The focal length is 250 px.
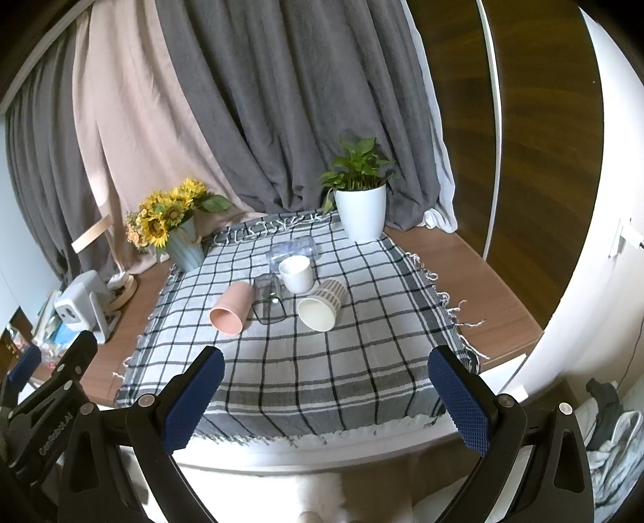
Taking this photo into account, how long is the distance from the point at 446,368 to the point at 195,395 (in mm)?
99

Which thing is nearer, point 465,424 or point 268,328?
point 465,424

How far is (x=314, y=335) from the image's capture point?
442 mm

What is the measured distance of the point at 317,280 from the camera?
57.1cm

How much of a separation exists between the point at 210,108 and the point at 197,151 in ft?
0.53

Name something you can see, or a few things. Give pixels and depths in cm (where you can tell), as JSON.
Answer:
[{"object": "clear plastic cup", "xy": [293, 248]}, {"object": "clear glass", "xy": [269, 299]}, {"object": "sunflower vase", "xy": [178, 233], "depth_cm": 62.2}, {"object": "striped paper cup", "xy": [323, 304], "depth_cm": 41.4}, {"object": "white potted plant", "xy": [360, 200], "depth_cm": 58.5}, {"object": "pink cup", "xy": [231, 308], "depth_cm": 44.2}]

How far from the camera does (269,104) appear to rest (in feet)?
1.92

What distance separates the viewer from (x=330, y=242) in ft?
2.28

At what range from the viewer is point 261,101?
570mm

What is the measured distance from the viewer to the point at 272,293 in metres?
0.55

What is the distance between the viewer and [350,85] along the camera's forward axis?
1.651 feet

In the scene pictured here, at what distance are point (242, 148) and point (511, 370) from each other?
0.90 meters

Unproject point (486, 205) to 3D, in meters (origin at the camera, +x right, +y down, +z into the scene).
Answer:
(0.374, -0.165, 0.472)

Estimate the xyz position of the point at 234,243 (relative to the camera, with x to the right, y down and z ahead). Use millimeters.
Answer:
(-310, -111, 804)

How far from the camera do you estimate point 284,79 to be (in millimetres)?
493

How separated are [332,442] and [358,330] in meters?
0.28

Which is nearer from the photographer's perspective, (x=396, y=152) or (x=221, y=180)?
(x=396, y=152)

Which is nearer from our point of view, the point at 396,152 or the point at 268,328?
the point at 268,328
